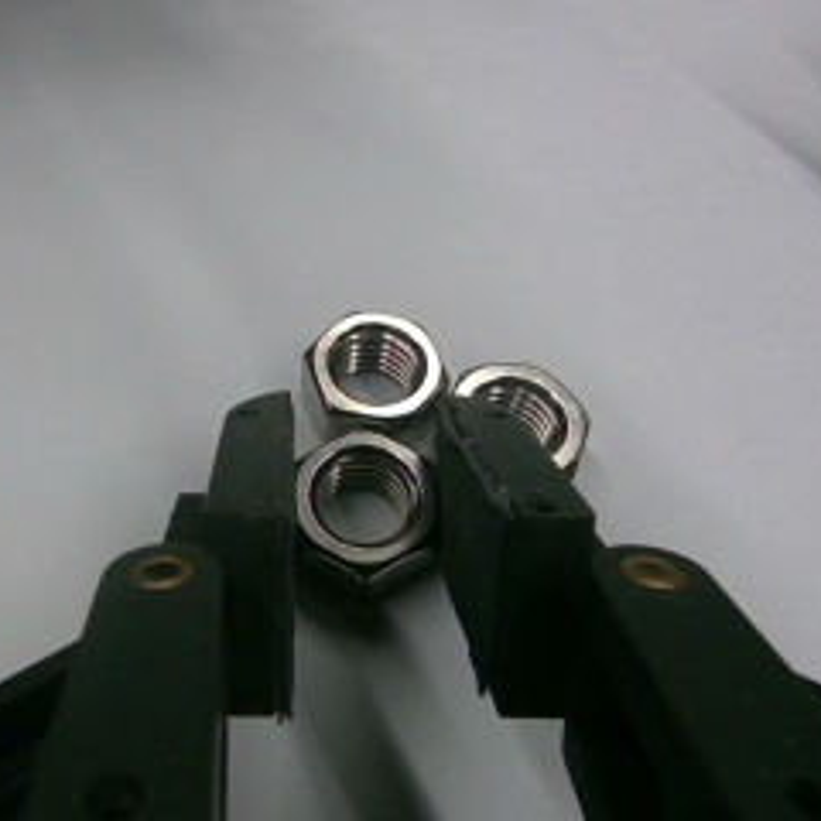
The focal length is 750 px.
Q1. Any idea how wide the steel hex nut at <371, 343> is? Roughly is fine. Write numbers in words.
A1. Two centimetres.

